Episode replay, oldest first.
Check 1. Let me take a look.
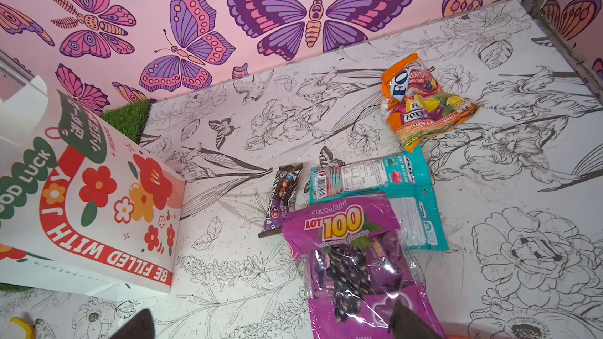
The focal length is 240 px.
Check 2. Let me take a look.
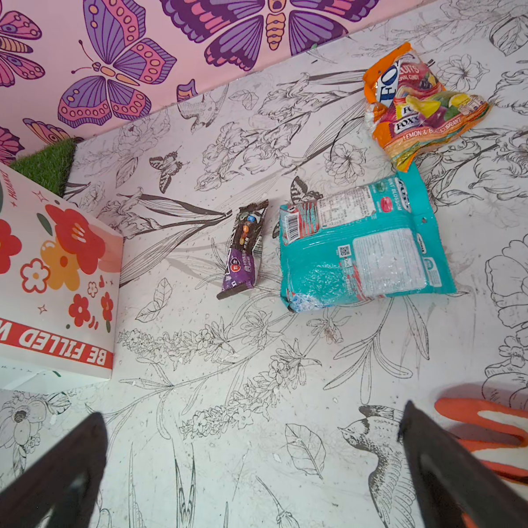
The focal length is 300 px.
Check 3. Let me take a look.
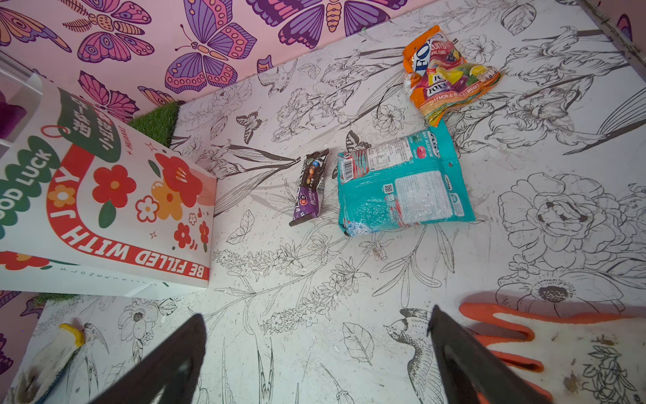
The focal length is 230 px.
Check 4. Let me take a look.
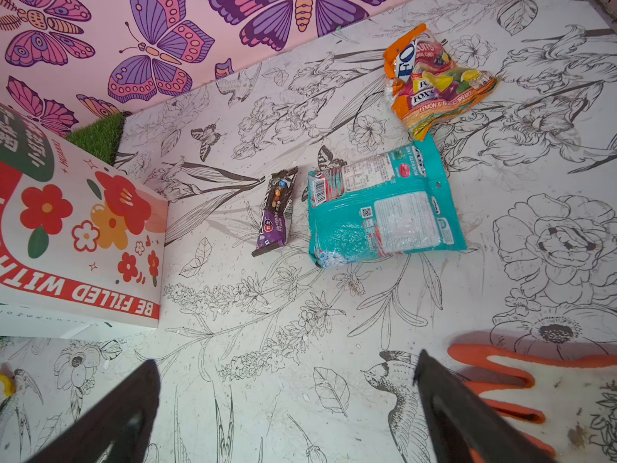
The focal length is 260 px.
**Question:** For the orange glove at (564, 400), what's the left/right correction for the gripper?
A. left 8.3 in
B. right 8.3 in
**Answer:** B.

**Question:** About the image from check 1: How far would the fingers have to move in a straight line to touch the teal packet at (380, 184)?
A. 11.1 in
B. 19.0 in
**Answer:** A.

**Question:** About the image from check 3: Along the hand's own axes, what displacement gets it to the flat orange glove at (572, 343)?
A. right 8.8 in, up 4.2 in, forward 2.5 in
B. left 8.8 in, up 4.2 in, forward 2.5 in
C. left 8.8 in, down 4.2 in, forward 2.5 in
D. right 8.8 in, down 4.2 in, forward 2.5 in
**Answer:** D.

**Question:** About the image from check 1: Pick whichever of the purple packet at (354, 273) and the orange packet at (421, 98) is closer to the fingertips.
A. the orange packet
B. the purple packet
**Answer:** B.

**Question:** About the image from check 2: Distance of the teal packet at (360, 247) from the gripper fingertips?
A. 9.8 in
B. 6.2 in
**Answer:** A.

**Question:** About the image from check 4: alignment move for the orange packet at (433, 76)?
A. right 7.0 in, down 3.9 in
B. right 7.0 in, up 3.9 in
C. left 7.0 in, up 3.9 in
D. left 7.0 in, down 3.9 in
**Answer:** B.

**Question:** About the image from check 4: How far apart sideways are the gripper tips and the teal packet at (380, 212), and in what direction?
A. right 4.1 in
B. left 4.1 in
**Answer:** A.

